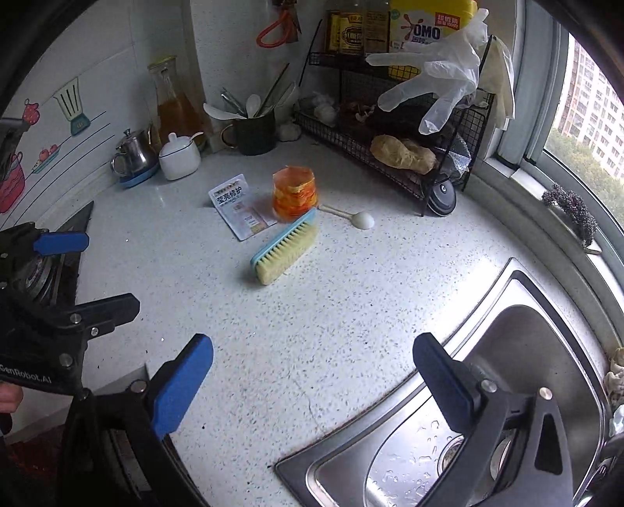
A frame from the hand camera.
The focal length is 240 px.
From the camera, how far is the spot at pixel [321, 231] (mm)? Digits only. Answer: 315
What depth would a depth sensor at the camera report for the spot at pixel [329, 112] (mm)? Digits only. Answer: 406
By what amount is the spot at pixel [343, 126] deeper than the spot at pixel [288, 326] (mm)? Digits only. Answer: 163
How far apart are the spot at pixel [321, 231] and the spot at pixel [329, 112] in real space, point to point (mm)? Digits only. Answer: 277
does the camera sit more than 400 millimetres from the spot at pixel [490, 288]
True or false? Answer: false
